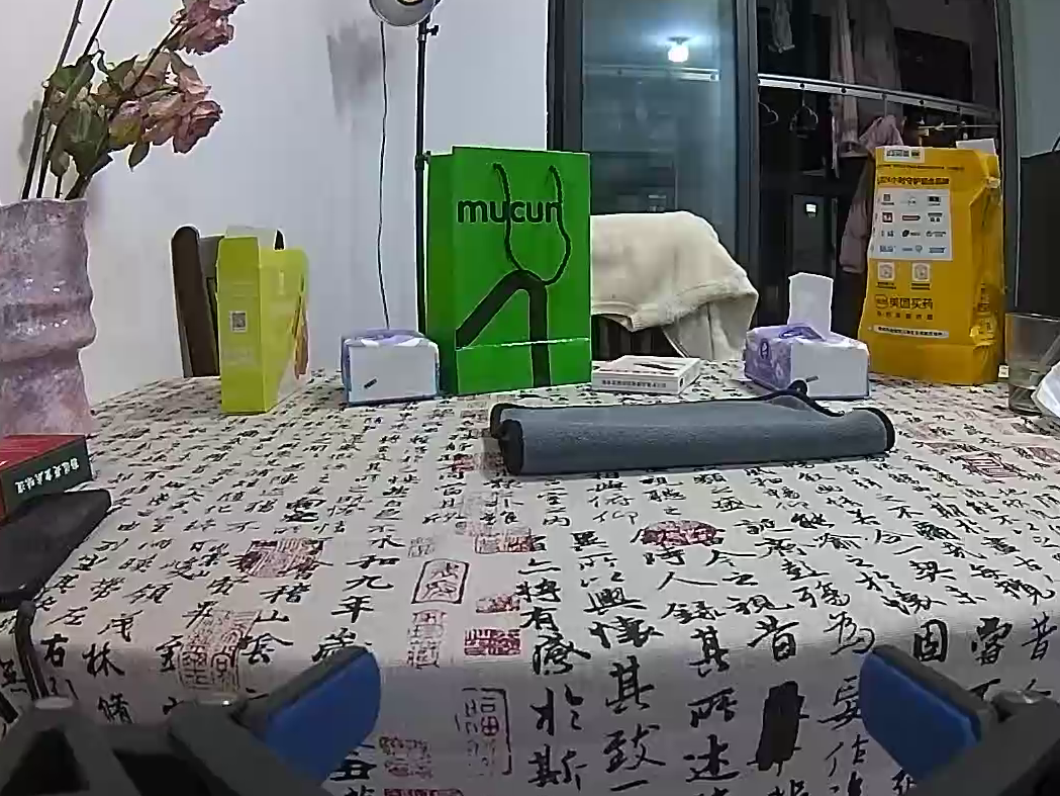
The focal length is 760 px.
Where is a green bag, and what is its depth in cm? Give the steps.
Pixel: (510, 214)
Endpoints: (426, 270), (589, 270)
Size in the image = 589 - 426 = 163 px
Physical size ≈ 18.3 cm
Distance from the camera = focal length · physical size / size in the image = 760 · 18.3 / 163 = 85.3 cm
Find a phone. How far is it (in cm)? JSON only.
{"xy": [10, 561], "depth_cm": 30.8}
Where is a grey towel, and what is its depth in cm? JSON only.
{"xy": [785, 429], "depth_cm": 53.7}
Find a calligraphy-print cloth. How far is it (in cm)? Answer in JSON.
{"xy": [628, 661], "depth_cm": 28.0}
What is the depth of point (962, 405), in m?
0.760
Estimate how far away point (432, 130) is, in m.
2.021
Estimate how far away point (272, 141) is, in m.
1.374
